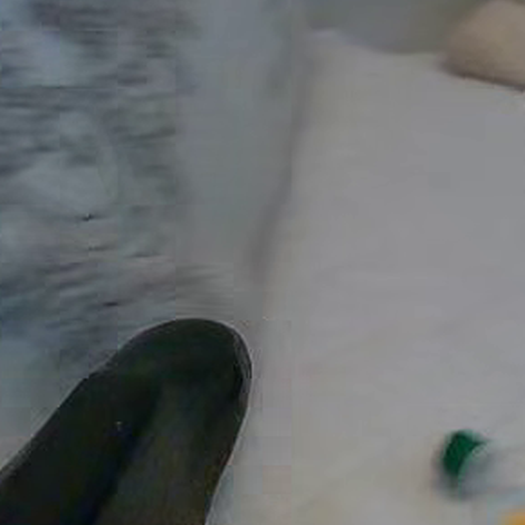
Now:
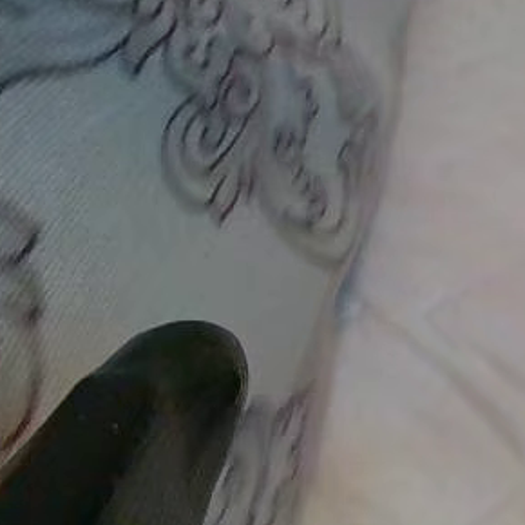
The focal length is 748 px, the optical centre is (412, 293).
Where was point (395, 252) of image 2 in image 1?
[257, 468]
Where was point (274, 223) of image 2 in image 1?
hidden
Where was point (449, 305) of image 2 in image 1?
[311, 511]
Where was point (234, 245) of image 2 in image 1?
hidden
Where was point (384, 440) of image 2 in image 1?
out of view
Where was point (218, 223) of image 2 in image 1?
hidden
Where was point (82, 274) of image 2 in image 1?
out of view
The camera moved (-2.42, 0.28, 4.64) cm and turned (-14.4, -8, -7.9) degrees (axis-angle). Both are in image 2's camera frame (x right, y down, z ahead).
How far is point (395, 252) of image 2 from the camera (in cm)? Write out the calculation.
Match in image 1: (257, 468)
Lens distortion: small
Corrected for the turn = (257, 468) rotated by (14.4, 8, 7.9) degrees = (357, 261)
Shift in x = 357 − 395 = -38 px
Pixels from centre = 357 − 412 = -55 px
Depth = (focal length × move right − pixels from centre × move ahead) / shift = (748 × (-2.42) − (-55) × 4.64) / (-38) = (-1810.16 − (-255.2)) / (-38) = -1554.96 / (-38) = 40.9 cm
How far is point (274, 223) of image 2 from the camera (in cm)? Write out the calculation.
Match in image 1: hidden, so can't triangulate
Depth by eye ≈ 18.7 cm
